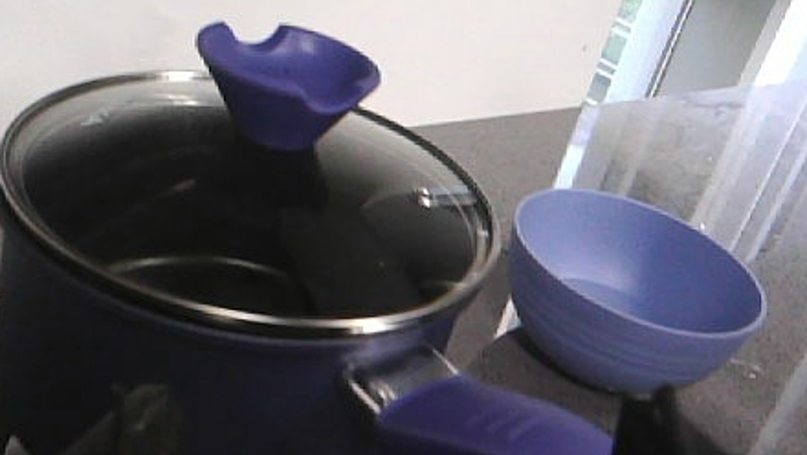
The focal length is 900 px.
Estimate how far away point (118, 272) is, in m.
0.242
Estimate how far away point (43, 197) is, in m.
0.271
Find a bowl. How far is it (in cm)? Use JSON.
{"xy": [630, 298], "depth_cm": 56.3}
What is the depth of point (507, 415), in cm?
23.3
